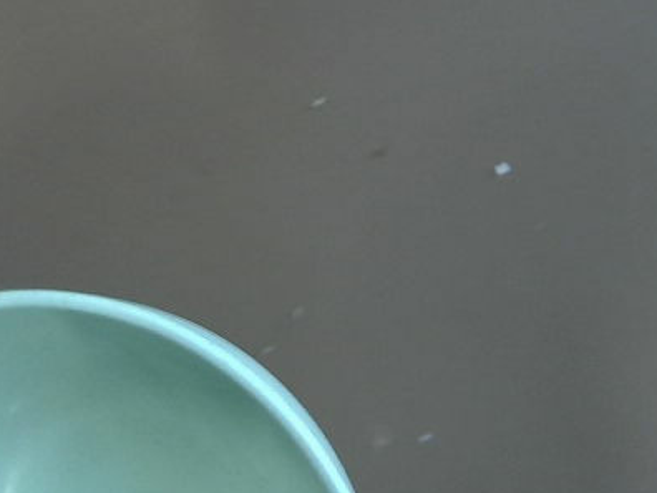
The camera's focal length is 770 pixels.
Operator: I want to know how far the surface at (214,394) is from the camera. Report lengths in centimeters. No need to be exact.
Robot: The camera is 20 cm from the surface at (214,394).
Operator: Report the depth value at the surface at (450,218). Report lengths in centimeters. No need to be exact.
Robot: Estimated at 24 cm.
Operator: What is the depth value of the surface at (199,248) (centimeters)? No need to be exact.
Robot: It's roughly 26 cm from the lens.
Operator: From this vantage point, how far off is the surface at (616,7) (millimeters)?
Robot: I'd say 226 mm.
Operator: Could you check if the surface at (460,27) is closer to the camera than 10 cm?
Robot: No
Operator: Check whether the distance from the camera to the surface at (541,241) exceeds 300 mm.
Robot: No
